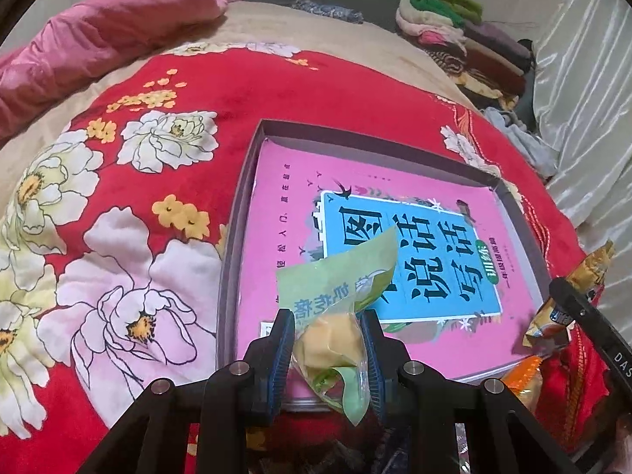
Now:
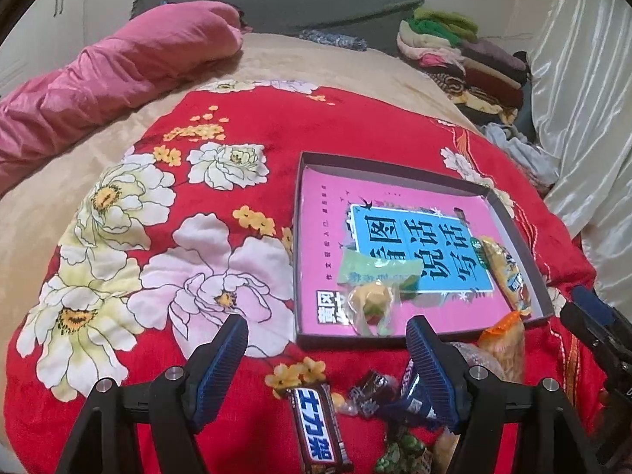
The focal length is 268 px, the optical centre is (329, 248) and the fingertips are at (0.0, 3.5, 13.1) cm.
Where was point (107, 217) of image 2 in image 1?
[26, 213]
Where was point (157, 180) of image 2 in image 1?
[83, 163]
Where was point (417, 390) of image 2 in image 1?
[392, 471]
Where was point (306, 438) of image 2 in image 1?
out of view
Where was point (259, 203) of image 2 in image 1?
[192, 191]
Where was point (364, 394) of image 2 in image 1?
out of view
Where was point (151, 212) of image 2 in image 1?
[68, 206]
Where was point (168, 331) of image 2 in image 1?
[73, 371]
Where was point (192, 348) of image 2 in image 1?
[96, 401]
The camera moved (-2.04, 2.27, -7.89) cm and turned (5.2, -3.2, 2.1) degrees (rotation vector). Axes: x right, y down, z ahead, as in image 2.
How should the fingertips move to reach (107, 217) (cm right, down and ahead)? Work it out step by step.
In image 1: (26, 213)
Lens distortion: too large to triangulate
Depth by eye ≈ 20.3 cm
Right of the camera ≈ -22.9 cm
Down from the camera ≈ -3.2 cm
From the fingertips = (right, down, depth) - fingertips = (-22.9, -3.2, 20.3) - (0.0, 3.5, 13.1) = (-22.9, -6.7, 7.2) cm
Between the fingers? no
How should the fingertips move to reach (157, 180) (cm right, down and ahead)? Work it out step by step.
In image 1: (83, 163)
Lens distortion: too large to triangulate
Depth by eye ≈ 25.1 cm
Right of the camera ≈ -19.5 cm
Down from the camera ≈ -7.7 cm
From the fingertips = (right, down, depth) - fingertips = (-19.5, -7.7, 25.1) - (0.0, 3.5, 13.1) = (-19.5, -11.2, 12.0) cm
Between the fingers? no
